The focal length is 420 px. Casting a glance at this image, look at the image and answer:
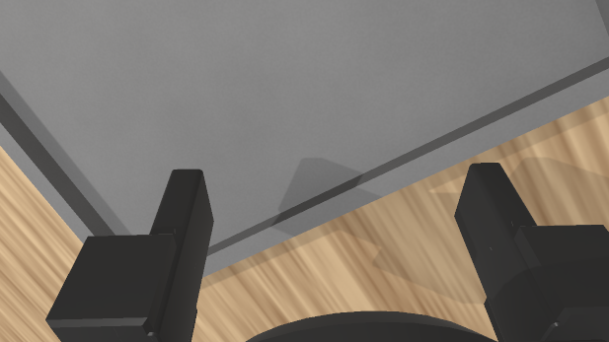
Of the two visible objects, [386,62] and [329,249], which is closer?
[386,62]

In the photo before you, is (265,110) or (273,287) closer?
(265,110)

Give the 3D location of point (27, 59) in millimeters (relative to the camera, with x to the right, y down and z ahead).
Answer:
(-94, -38, 142)

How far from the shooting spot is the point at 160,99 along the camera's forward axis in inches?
5.46

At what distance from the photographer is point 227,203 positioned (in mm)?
150

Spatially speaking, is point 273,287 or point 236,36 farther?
point 273,287

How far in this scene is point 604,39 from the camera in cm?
10.9

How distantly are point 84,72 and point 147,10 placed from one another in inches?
1.29

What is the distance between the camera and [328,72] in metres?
0.126

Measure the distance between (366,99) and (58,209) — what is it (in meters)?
0.119

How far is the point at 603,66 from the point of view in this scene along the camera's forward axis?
107mm

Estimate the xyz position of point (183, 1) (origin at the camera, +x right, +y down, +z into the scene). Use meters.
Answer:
(-0.036, -0.051, 0.125)

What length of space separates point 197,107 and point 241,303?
83 millimetres

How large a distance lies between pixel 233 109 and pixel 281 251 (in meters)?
0.057

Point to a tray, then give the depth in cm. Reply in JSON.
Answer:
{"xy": [279, 96], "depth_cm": 13.1}

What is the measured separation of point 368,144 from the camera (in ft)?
0.434

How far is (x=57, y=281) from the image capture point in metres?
0.185

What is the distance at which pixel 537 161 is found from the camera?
12.8 centimetres
